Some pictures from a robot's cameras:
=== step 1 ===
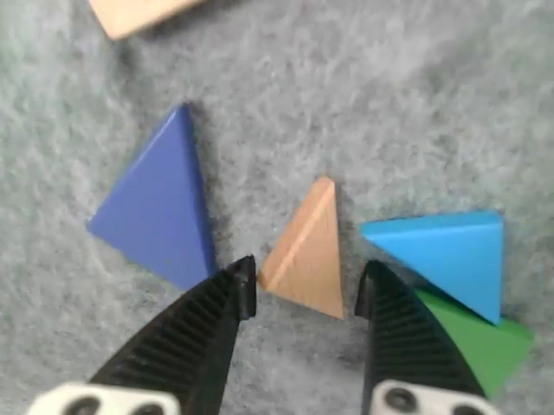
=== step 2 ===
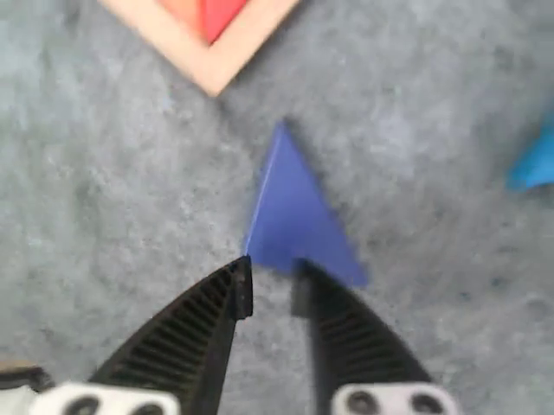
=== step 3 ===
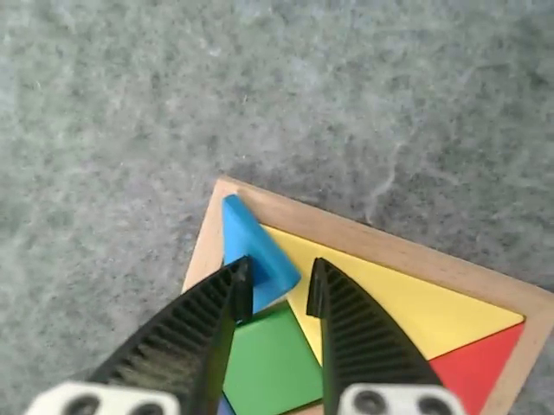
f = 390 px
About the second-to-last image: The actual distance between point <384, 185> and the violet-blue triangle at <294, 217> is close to 3.2 cm.
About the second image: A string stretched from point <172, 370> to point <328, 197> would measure 7.5 cm.
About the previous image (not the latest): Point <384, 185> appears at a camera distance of 13.2 cm.
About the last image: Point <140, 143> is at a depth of 14.4 cm.
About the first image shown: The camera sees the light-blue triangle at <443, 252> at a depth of 10.2 cm.
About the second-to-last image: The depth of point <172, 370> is 8.2 cm.
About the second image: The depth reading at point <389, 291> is 14.9 cm.
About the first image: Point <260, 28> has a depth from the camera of 9.0 cm.
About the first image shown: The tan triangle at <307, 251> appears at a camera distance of 10.6 cm.
